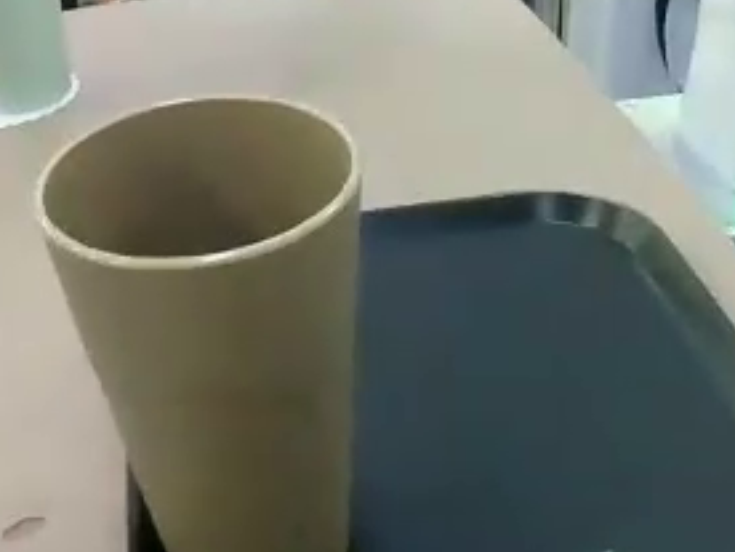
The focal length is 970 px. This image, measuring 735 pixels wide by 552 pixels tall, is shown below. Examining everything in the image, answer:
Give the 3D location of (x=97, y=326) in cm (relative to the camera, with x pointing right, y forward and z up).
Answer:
(-6.6, 23.1, -1.2)

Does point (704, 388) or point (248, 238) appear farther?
point (704, 388)

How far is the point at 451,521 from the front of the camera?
34.7 centimetres

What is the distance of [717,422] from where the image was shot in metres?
0.378

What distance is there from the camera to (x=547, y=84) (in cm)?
63.4

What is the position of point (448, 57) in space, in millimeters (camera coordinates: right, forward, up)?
(59, 678, 156)

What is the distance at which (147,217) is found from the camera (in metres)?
0.289

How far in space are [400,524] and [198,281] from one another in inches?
6.59

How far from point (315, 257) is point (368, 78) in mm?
443

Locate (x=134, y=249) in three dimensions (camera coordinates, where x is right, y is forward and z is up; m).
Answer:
(-0.071, 0.290, 0.008)

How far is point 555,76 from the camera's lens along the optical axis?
643 millimetres

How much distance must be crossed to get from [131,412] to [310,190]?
8.1 centimetres

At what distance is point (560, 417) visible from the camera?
0.387 meters

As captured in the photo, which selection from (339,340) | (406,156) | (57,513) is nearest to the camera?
(339,340)

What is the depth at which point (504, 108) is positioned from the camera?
609mm

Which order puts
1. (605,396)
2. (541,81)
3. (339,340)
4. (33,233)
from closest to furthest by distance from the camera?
(339,340), (605,396), (33,233), (541,81)

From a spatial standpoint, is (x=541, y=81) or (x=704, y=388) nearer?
(x=704, y=388)

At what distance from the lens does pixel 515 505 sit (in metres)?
0.352

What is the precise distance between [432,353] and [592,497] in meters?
0.102

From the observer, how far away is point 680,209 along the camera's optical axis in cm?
50.9

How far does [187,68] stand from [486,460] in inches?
16.55

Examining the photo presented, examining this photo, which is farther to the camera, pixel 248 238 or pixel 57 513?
pixel 57 513

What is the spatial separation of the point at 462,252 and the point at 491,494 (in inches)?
6.10
